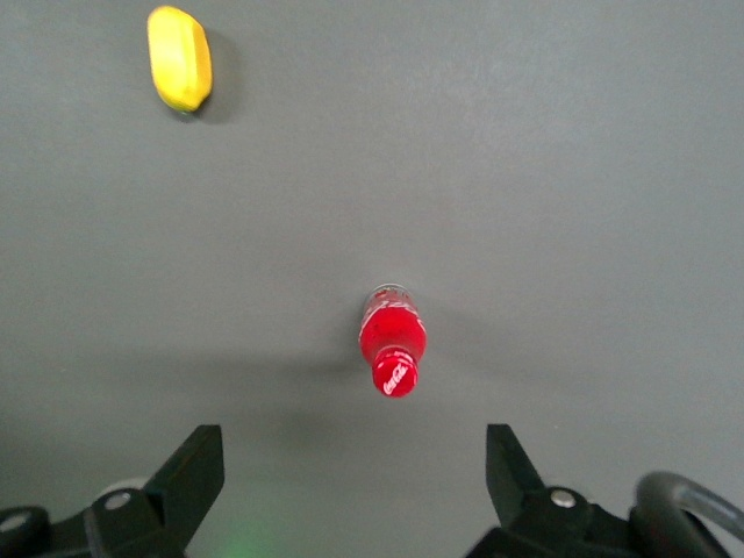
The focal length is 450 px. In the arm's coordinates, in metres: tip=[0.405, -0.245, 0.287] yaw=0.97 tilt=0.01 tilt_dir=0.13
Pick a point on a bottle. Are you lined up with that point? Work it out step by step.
Bottle: pixel (391, 334)
Going straight down, the gripper lands at: (363, 312)
Gap right in the image ≈ 0.019 m
Gap up in the image ≈ -0.004 m
Image right, in the arm's axes = (cos(yaw), sin(yaw)) = (cos(0.97), sin(0.97)) = (0.565, 0.825)
Image up, in the arm's axes = (-sin(yaw), cos(yaw)) = (-0.825, 0.565)
Move = gap right × image right + gap up × image up = 0.019 × (0.565, 0.825) + (-0.004) × (-0.825, 0.565) = (0.014, 0.013) m
Goal = tip + move = (0.405, -0.245) + (0.014, 0.013) = (0.419, -0.232) m
Length of the move = √(0.014² + 0.013²) = 0.019 m
Lined up (within 0.02 m)? 0.019 < 0.02, so yes
